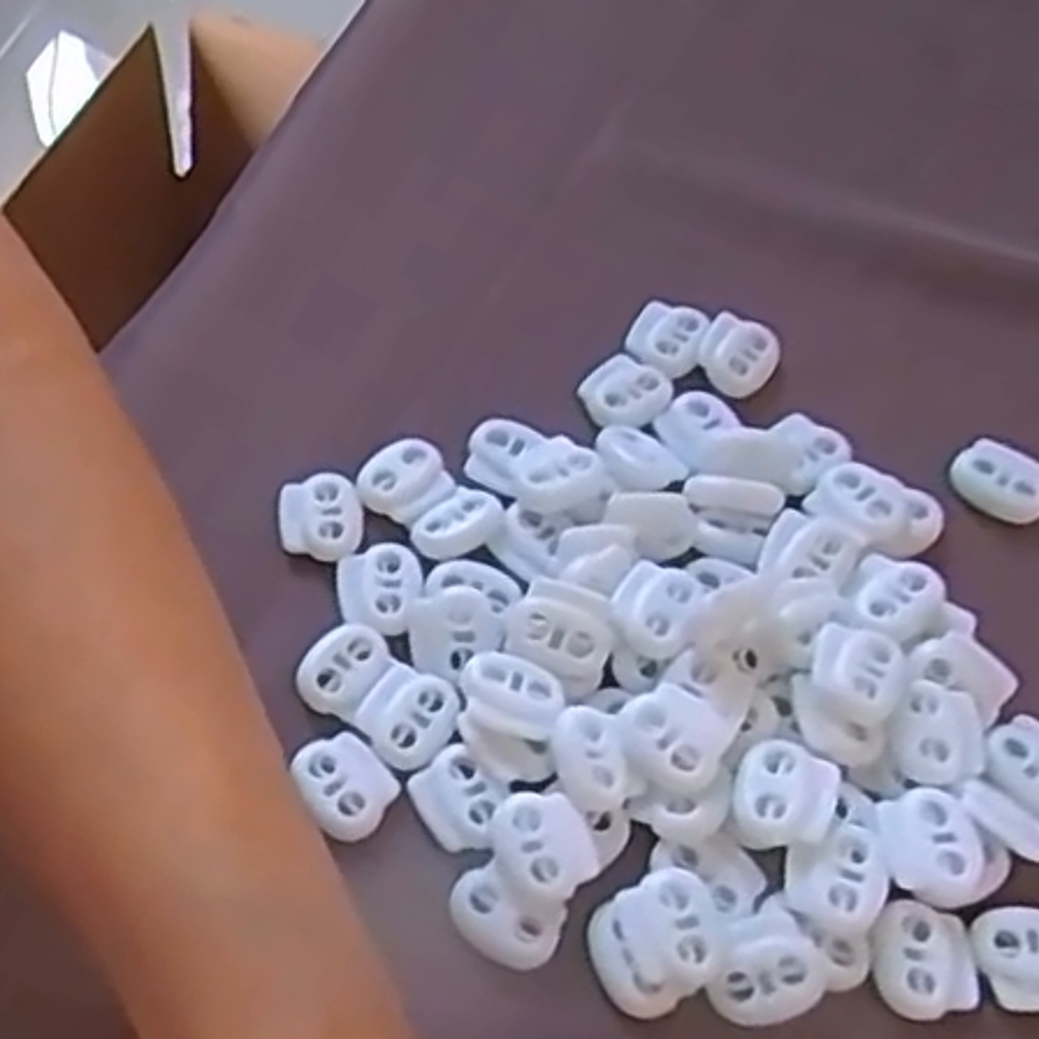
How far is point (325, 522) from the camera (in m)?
0.310
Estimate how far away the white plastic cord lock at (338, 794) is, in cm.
28.0
